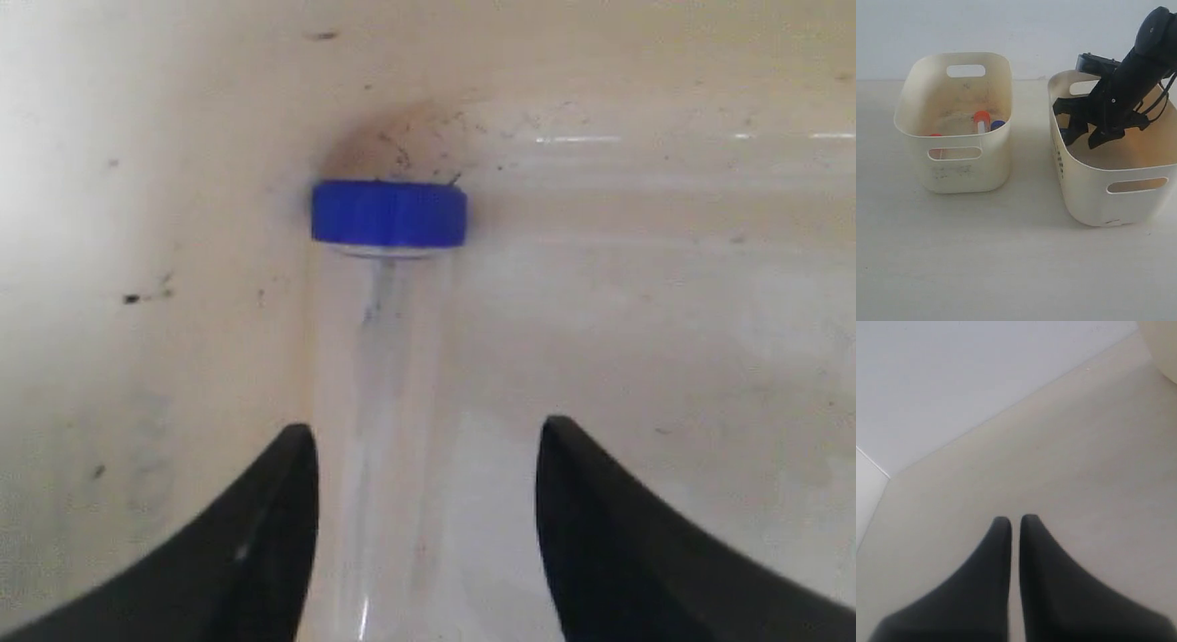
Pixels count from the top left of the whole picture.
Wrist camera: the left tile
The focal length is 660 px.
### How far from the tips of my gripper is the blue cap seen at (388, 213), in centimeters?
Around 4.9 cm, I'd say.

